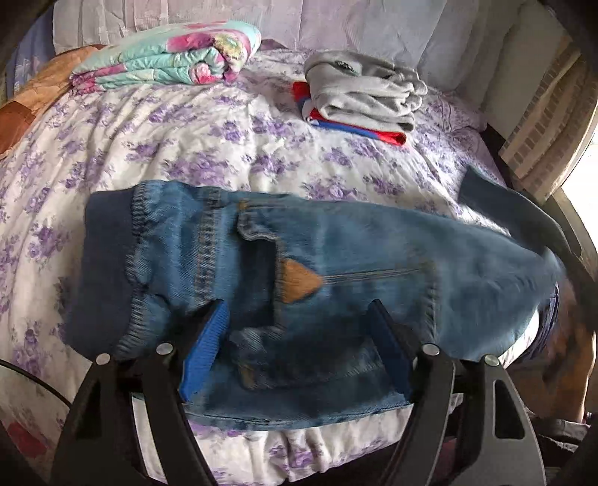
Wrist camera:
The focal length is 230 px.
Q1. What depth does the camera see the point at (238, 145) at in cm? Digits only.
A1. 24.7

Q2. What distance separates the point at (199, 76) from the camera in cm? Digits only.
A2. 32.2

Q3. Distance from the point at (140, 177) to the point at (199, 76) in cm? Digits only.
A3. 29.7

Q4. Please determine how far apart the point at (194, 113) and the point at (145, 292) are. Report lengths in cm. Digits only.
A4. 27.3

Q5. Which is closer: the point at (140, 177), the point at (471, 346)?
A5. point at (471, 346)

